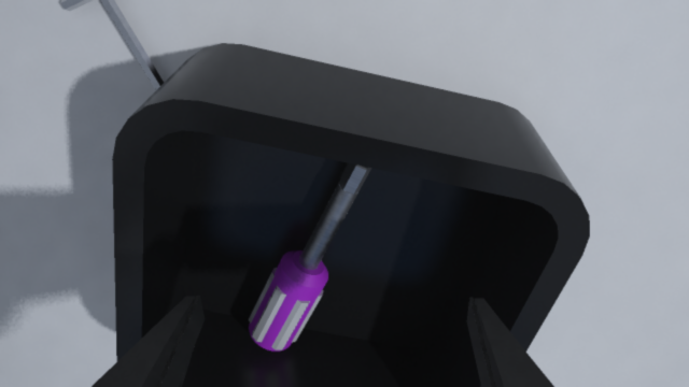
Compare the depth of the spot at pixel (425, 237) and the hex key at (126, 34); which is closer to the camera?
The hex key at (126, 34)
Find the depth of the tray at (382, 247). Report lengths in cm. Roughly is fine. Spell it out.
Nineteen centimetres
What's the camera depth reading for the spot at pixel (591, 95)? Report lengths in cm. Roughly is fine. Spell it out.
Sixteen centimetres
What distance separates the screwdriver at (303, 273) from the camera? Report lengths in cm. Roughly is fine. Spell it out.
Eighteen centimetres
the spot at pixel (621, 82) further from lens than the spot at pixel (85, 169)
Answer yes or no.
No
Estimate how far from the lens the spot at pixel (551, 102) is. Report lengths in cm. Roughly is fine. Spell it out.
Sixteen centimetres
